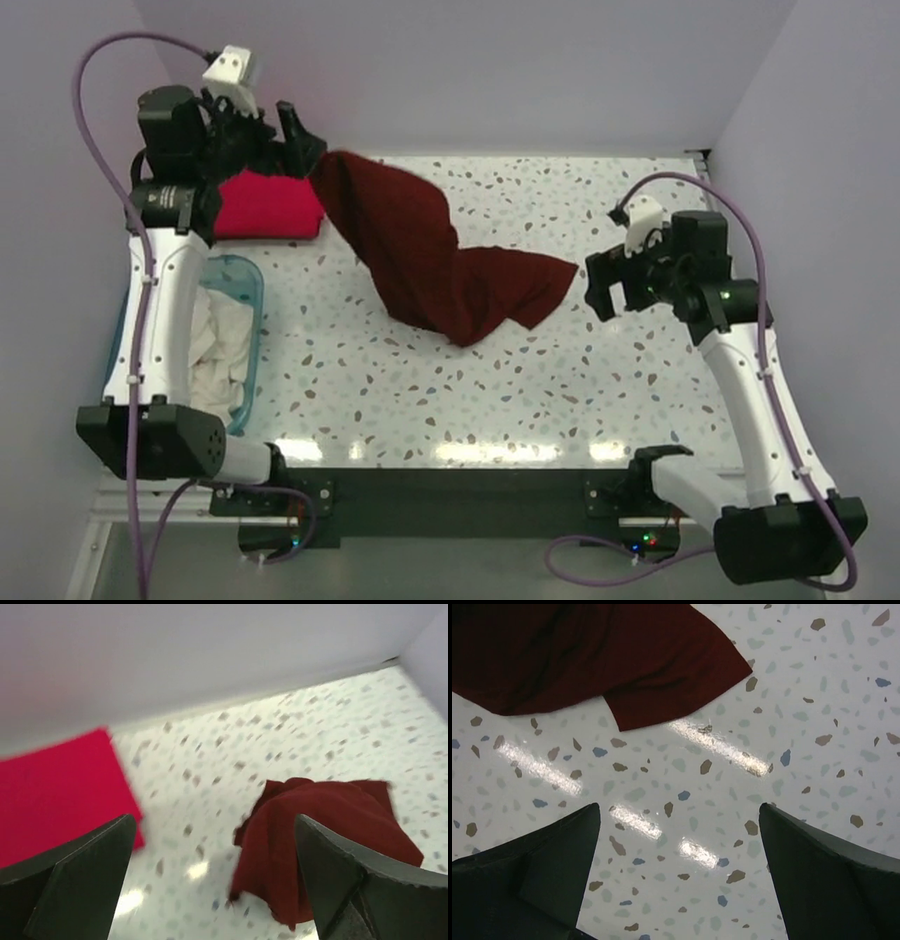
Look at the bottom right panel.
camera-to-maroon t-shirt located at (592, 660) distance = 13.3in.
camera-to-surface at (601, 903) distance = 14.1in.
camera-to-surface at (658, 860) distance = 14.0in.
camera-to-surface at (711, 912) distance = 14.1in.
